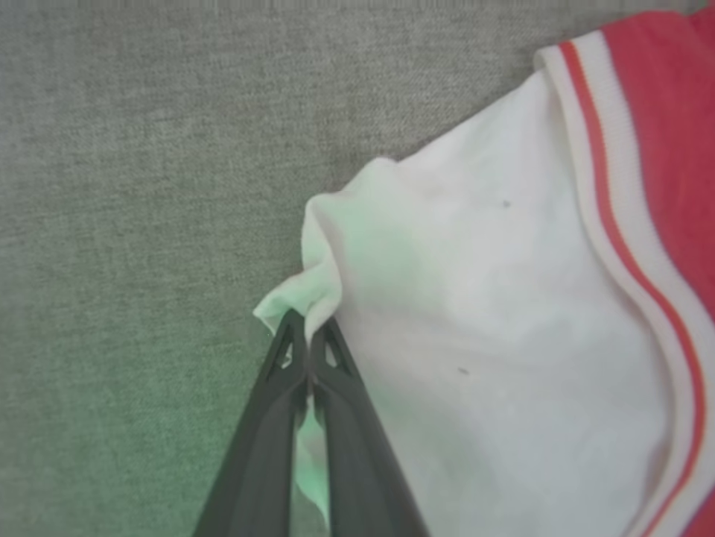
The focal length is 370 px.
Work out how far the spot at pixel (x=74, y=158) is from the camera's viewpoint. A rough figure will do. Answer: Approximately 9 cm.
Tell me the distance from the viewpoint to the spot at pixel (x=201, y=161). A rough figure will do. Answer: The spot at pixel (x=201, y=161) sits about 10 cm away.
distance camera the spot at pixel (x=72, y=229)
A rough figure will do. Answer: Around 9 cm.
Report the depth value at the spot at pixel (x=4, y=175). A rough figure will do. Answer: Looks like 9 cm.
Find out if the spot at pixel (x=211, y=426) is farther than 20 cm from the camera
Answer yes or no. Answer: no
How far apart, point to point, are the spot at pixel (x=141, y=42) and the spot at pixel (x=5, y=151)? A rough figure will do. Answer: It's about 5 cm.
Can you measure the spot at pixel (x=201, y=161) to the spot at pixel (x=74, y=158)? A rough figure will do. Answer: The distance is about 4 cm.
